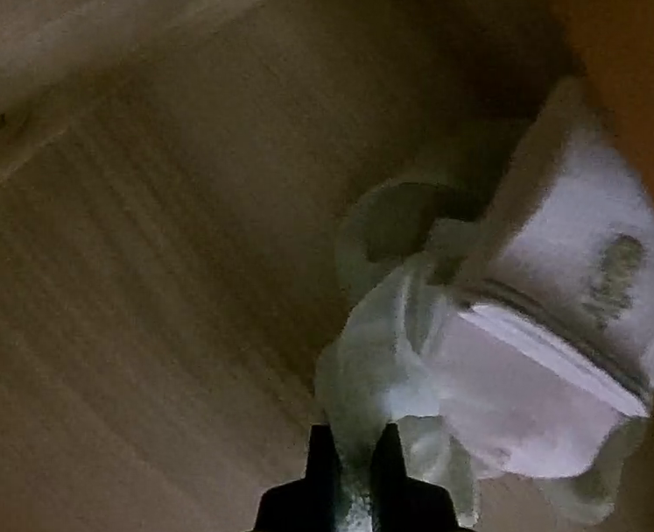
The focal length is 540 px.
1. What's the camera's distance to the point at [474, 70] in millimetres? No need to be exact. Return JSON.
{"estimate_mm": 167}
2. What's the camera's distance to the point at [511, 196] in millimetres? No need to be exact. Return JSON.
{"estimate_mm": 113}
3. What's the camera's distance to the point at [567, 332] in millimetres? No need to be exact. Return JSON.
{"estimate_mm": 111}
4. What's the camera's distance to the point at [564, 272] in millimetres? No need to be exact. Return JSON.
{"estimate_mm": 110}
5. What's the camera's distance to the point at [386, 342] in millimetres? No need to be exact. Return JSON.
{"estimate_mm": 118}
